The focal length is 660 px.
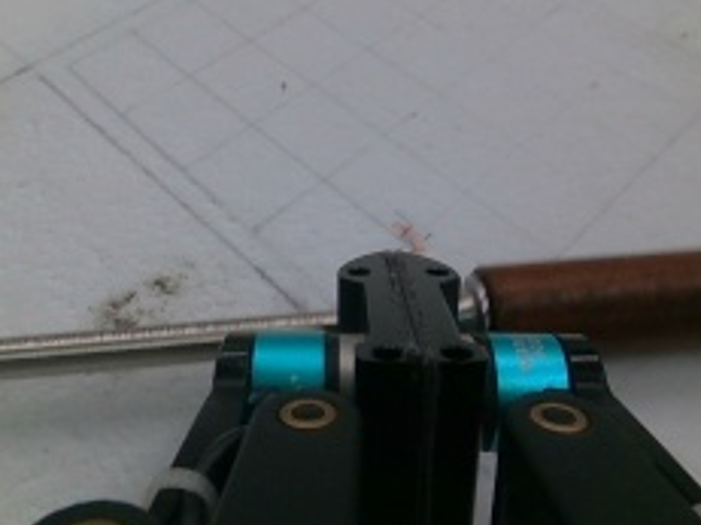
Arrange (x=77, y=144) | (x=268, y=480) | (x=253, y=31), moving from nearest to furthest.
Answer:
(x=268, y=480) → (x=77, y=144) → (x=253, y=31)

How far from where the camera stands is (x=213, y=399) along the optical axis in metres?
0.080

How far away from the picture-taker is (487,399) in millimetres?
78

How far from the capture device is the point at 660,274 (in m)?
0.121

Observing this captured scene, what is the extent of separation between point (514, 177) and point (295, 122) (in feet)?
0.166

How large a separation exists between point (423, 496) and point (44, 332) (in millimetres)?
78

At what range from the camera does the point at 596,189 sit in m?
0.145

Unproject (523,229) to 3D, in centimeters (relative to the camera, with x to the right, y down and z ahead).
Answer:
(3.5, -0.7, 13.7)

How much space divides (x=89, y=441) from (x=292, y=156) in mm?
73

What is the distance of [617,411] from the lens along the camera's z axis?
0.251ft

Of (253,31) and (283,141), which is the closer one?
(283,141)

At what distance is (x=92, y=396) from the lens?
11.2 centimetres

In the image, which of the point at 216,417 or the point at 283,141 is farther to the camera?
the point at 283,141

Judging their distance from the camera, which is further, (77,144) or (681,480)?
(77,144)

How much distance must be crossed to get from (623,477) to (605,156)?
10.5cm

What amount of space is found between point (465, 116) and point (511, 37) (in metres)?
0.033

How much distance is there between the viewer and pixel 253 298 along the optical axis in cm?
12.5

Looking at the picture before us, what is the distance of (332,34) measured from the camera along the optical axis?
0.565ft

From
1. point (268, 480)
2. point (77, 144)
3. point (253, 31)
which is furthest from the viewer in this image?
point (253, 31)

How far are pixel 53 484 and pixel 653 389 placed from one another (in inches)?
4.06

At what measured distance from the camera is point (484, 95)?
0.527 ft

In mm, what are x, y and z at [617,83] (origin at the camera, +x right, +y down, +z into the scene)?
(66, -44, 165)

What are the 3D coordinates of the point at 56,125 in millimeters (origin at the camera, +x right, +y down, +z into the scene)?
(-67, -31, 149)
